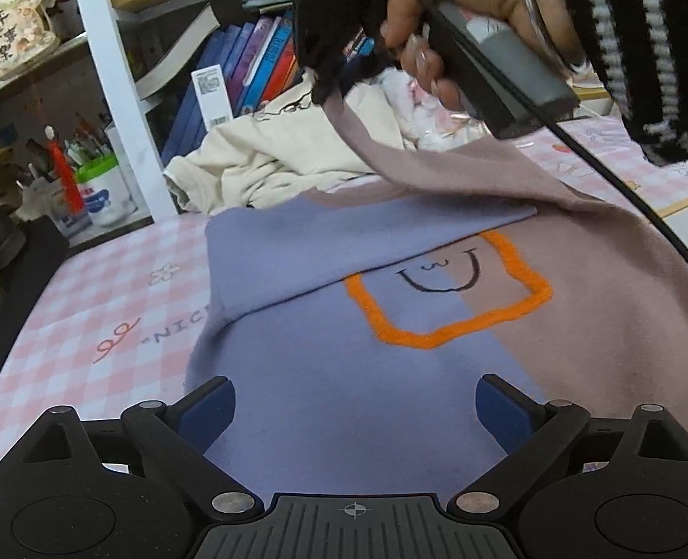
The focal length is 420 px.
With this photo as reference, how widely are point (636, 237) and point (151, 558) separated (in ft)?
1.24

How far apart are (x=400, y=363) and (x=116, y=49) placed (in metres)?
0.51

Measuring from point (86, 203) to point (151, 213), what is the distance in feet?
0.47

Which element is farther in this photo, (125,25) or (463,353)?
(125,25)

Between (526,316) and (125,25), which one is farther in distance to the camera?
(125,25)

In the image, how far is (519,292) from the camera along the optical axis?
28.1cm

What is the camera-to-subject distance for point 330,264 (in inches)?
13.74

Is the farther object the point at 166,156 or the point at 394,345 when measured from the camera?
the point at 166,156

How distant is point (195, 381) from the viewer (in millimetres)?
264

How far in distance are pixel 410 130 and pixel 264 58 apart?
24.8cm

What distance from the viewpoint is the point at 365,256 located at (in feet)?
1.14

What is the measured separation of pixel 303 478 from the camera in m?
0.20

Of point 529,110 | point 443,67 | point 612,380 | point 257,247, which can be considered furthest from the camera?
point 257,247

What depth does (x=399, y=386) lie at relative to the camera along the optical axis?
0.781 ft

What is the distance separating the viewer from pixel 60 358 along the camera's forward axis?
0.34 meters

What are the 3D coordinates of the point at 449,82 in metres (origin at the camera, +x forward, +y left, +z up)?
(0.185, -0.052, 0.097)

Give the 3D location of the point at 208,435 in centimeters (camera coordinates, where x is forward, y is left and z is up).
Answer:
(11.3, 4.0, -4.6)

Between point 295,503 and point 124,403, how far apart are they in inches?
10.91

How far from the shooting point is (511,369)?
0.23 metres

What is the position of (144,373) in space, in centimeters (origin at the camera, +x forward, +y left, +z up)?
(30.2, 16.0, -7.6)

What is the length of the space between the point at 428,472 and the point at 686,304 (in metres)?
0.23

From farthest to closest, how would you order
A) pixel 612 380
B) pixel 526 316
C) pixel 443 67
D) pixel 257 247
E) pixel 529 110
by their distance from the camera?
1. pixel 257 247
2. pixel 526 316
3. pixel 612 380
4. pixel 443 67
5. pixel 529 110

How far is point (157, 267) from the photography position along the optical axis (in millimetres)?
446
